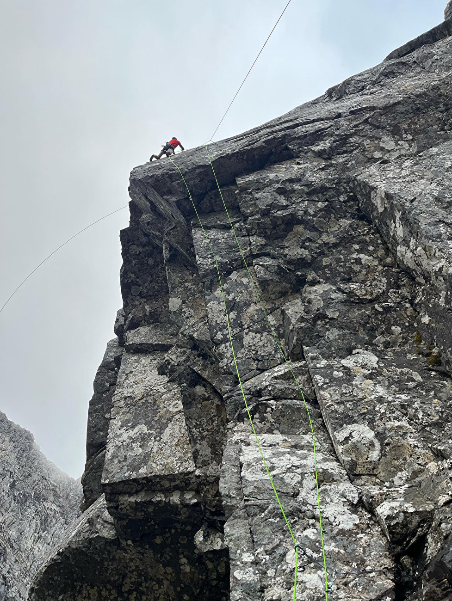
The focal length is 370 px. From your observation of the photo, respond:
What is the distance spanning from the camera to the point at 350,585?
2654 millimetres

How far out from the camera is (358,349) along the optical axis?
15.8 feet

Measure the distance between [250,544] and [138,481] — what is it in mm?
3428

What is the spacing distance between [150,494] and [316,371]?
357cm

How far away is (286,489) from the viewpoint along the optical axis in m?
3.56

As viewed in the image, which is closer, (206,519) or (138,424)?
(206,519)

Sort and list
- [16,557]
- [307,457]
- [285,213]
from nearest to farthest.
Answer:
[307,457] → [285,213] → [16,557]

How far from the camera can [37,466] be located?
17.8m

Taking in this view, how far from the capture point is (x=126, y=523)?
6.12 meters

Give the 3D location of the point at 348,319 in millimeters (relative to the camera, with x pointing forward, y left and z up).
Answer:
(5176, -1725, -264)

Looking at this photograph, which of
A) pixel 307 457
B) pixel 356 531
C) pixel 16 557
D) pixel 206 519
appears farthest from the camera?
pixel 16 557

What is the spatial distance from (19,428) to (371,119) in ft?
69.0

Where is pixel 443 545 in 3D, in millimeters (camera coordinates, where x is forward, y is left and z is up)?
(2465, -1457, -1645)

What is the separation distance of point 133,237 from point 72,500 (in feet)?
46.7

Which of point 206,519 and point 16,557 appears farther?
point 16,557

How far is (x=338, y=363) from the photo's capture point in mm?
4680

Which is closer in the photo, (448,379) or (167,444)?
(448,379)

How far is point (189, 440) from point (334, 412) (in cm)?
315

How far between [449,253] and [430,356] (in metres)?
1.25

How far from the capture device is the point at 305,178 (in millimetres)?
7250

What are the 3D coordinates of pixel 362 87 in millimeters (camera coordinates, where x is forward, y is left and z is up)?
(8922, -3300, 5180)

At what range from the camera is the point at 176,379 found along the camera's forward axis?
307 inches

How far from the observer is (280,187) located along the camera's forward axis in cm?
728
